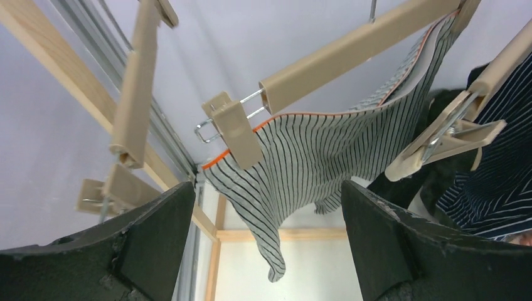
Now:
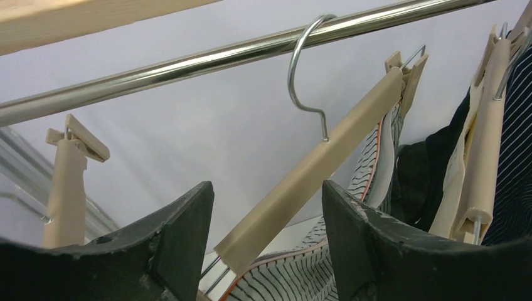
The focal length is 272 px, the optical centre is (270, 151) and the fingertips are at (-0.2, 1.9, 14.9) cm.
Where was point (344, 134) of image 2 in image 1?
[391, 21]
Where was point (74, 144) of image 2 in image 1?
[153, 3]
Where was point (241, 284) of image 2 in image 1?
[272, 123]
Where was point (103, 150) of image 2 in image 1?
[173, 16]
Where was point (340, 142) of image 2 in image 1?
[385, 28]
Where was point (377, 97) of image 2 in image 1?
out of view
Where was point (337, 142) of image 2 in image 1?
[383, 27]
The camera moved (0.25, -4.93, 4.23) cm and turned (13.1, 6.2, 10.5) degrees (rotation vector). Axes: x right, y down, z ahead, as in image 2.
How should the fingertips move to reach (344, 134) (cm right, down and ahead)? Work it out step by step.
Match in image 1: (391, 21)
Lens distortion: small
Corrected for the turn = (391, 21) rotated by (-13.1, -6.2, -10.5) degrees = (332, 79)
Shift in y = 79 - 134 = -55 px
Pixels from centre = 79 - 151 = -72 px
Depth = (focal length × move down - pixels from centre × move ahead) / shift = (272 × (-4.93) - (-72) × 4.23) / (-55) = (-1340.96 - (-304.56)) / (-55) = -1036.4 / (-55) = 18.8 cm
Right of the camera = (x - centre x) × depth / focal length = (344 - 270) × 18.8 / 272 = 5.1 cm
Down from the camera = (y - centre y) × depth / focal length = (134 - 151) × 18.8 / 272 = -1.2 cm
Offset = (right, down, depth) - fingertips = (5.1, -1.2, 18.8) - (-0.2, 1.9, 14.9) = (5.3, -3.1, 3.9) cm
Would the fingertips close on that exact spot? no
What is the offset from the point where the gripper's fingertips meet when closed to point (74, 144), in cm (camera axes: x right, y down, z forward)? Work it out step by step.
Match in image 1: (153, 3)
Lens distortion: small
Corrected for the turn = (153, 3) rotated by (-13.1, -6.2, -10.5) degrees = (109, 95)
Shift in y = 95 - 144 = -49 px
Pixels from centre = 95 - 151 = -56 px
Depth = (focal length × move down - pixels from centre × move ahead) / shift = (272 × (-4.93) - (-56) × 4.23) / (-49) = (-1340.96 - (-236.88)) / (-49) = -1104.08 / (-49) = 22.5 cm
Right of the camera ≈ -16.5 cm
Down from the camera ≈ -0.6 cm
Offset = (right, down, depth) - fingertips = (-16.5, -0.6, 22.5) - (-0.2, 1.9, 14.9) = (-16.3, -2.5, 7.6) cm
Would the fingertips close on that exact spot? no
